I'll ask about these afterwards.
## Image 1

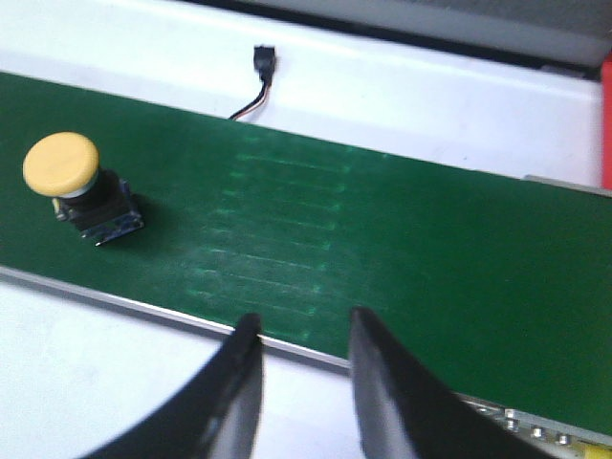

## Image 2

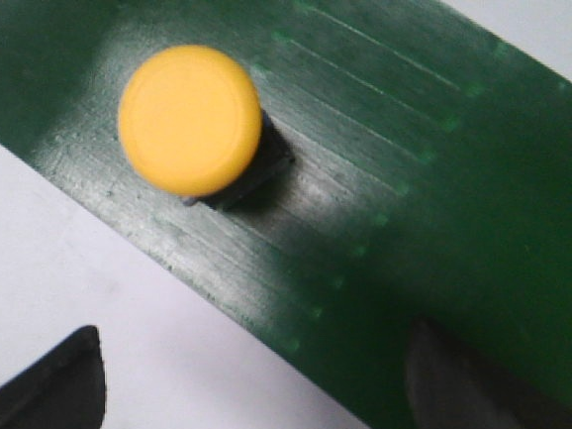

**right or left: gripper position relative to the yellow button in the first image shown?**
Right.

